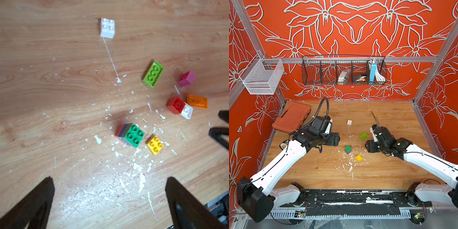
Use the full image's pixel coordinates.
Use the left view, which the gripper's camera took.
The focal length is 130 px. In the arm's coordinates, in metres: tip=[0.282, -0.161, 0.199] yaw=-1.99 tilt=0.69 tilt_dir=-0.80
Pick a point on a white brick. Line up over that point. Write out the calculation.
White brick: pixel (107, 28)
Spot straight below the gripper: (83, 151)
Error right in the image: about 0.044 m
Error up in the image: about 0.262 m
Image right, in the arm's axes = (cos(yaw), sin(yaw)) = (cos(-1.99), sin(-1.99)) = (-0.407, -0.913)
Image up, in the arm's axes = (-sin(yaw), cos(yaw)) = (0.913, -0.407)
Move = error right * image right + error up * image up = 0.044 * (-0.407, -0.913) + 0.262 * (0.913, -0.407) = (0.221, -0.147) m
Goal = tip + move = (0.282, -0.161) + (0.221, -0.147) = (0.503, -0.308) m
Distance to move = sqrt(0.221^2 + (-0.147)^2) = 0.265 m
Lined up before the move (within 0.02 m)? 0.265 >= 0.02, so no
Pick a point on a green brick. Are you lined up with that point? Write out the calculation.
Green brick: pixel (134, 134)
Spot straight below the gripper: (83, 151)
Error right in the image: about 0.087 m
Error up in the image: about 0.032 m
Image right, in the arm's axes = (cos(yaw), sin(yaw)) = (cos(-1.99), sin(-1.99)) = (-0.407, -0.913)
Image up, in the arm's axes = (-sin(yaw), cos(yaw)) = (0.913, -0.407)
Move = error right * image right + error up * image up = 0.087 * (-0.407, -0.913) + 0.032 * (0.913, -0.407) = (-0.006, -0.092) m
Goal = tip + move = (0.282, -0.161) + (-0.006, -0.092) = (0.276, -0.253) m
Distance to move = sqrt((-0.006)^2 + (-0.092)^2) = 0.092 m
Lined up (within 0.02 m)? 0.092 >= 0.02, so no
